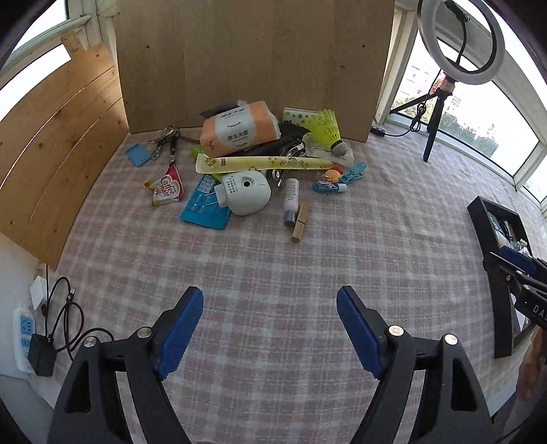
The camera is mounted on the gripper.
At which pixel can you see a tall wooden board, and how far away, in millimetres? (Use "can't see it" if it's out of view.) (256, 51), 265 mm
